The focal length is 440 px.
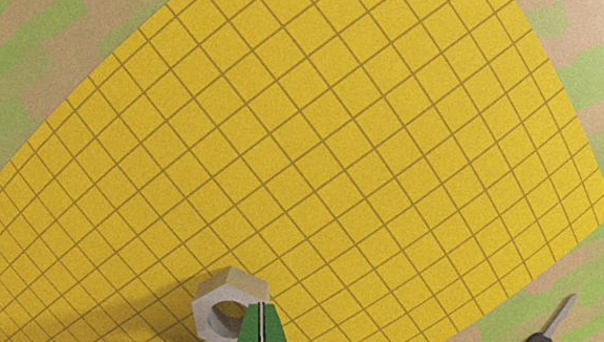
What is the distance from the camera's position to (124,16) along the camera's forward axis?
7.66 inches

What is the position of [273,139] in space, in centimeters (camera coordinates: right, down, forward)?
(-1.4, -1.6, 21.1)

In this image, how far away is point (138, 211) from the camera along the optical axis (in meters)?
0.22

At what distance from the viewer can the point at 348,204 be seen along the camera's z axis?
220mm

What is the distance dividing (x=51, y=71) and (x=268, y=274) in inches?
6.35

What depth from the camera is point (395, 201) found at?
220mm

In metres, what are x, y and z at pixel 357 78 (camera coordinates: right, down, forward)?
(0.027, -0.044, 0.204)

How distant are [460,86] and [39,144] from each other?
0.23 meters

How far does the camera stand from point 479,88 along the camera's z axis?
20.6 centimetres

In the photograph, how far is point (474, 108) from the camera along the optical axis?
0.683 feet

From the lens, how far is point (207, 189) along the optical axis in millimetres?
217

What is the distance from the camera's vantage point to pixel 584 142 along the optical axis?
0.21 metres
